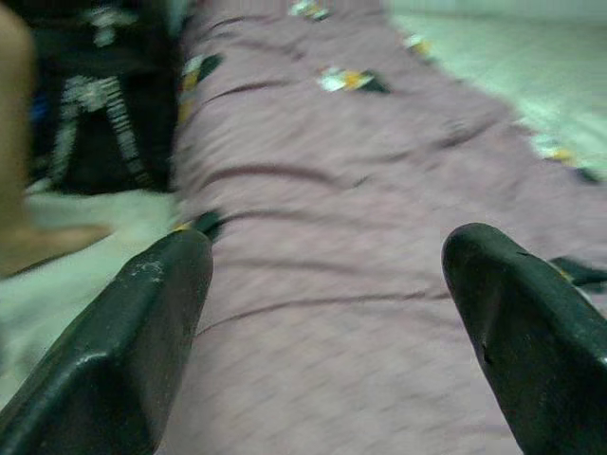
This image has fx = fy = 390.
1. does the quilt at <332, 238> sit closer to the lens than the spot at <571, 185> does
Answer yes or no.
Yes
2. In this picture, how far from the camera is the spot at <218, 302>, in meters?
0.298 m
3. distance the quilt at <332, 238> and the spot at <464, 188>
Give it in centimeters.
17.9 cm
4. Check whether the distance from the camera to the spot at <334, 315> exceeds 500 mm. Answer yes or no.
No
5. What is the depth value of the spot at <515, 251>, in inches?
3.0 in
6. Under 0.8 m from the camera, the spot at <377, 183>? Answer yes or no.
Yes
